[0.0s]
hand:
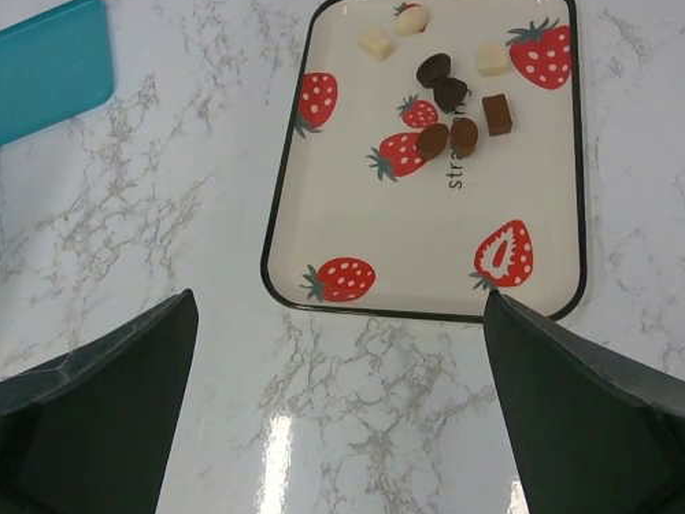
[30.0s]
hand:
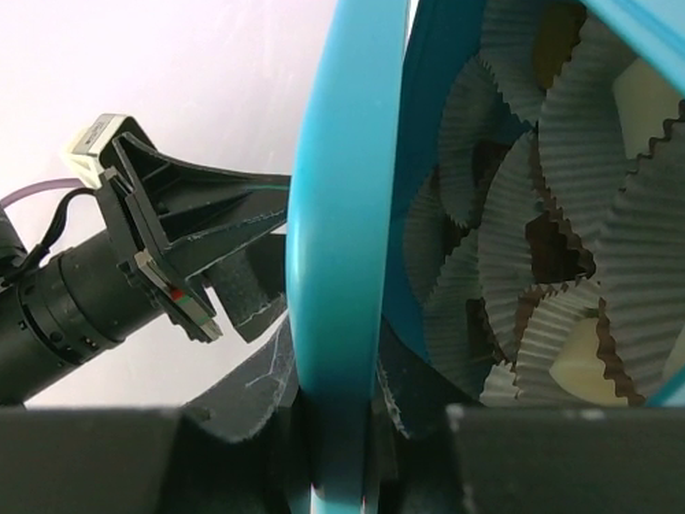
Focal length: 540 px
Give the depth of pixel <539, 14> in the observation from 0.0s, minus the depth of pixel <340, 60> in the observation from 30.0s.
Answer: 434 mm
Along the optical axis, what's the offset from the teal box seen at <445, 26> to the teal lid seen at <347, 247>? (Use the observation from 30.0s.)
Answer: -150 mm
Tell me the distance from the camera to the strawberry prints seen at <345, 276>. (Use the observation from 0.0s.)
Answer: 463 mm
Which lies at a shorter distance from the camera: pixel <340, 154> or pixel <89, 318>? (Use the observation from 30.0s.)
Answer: Pixel <340, 154>
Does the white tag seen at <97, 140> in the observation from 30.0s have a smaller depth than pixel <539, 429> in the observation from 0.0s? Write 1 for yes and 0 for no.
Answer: 0
